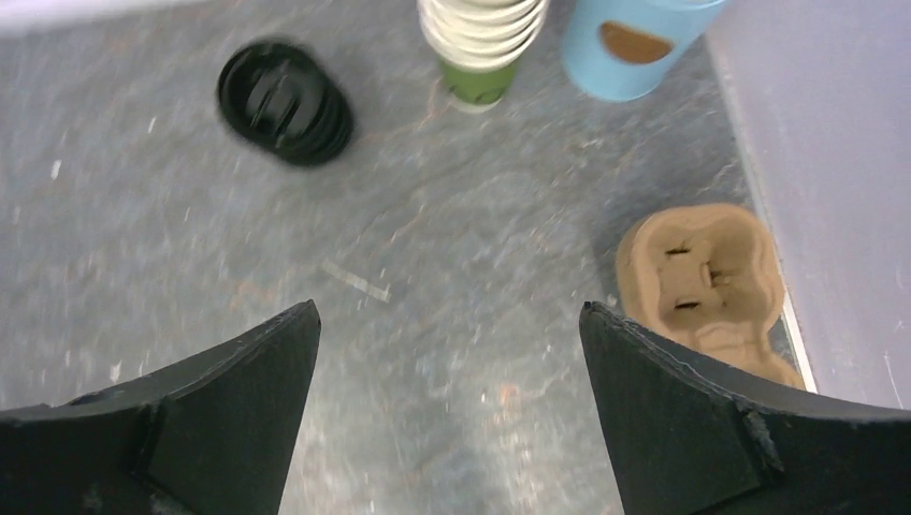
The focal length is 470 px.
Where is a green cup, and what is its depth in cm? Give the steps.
Pixel: (479, 86)
Opposite edges: (444, 81), (511, 83)
Apparent size = sqrt((511 - 444)^2 + (83 - 81)^2) = 67 px
True size ≈ 5.7 cm
Depth = focal length * true size / apparent size = 470 * 5.7 / 67 = 40.0 cm
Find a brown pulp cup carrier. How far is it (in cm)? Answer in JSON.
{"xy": [700, 283], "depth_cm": 37.9}
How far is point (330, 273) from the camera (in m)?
0.426
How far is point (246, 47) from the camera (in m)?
0.364
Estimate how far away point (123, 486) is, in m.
0.062
